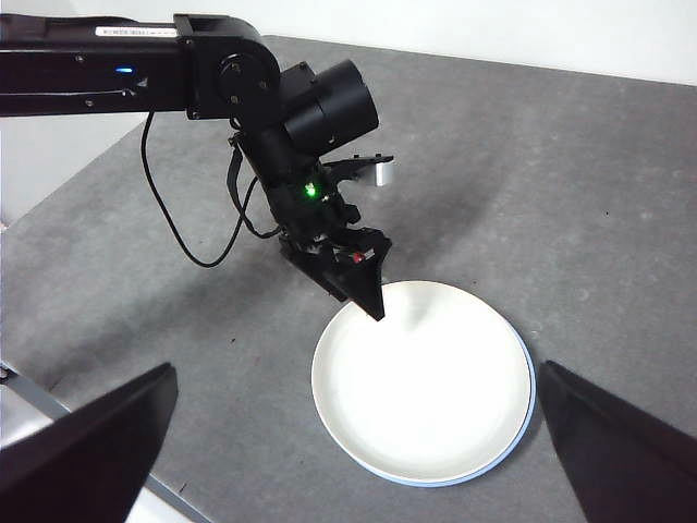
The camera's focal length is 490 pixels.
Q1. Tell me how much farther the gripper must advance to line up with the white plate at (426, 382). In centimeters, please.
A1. The white plate at (426, 382): 30.2 cm.

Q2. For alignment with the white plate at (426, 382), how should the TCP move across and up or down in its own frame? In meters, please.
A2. Move the gripper 0.068 m right and 0.216 m down.

